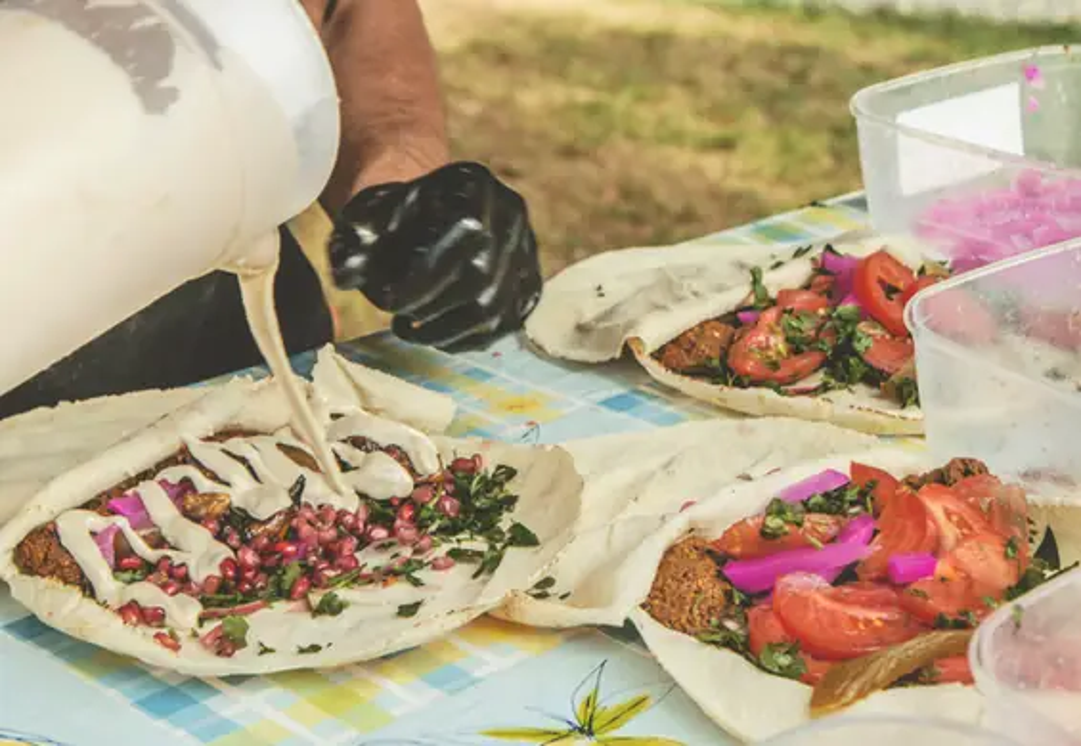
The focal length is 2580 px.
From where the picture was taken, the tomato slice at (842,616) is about 1.21 m away.
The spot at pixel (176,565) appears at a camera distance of 1.31 m.
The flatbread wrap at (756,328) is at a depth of 1.54 m.
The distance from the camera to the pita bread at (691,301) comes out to 1.59 m.
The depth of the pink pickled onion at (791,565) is 1.25 m.
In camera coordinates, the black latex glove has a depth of 1.43 m.
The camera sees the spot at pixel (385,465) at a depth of 1.36 m.
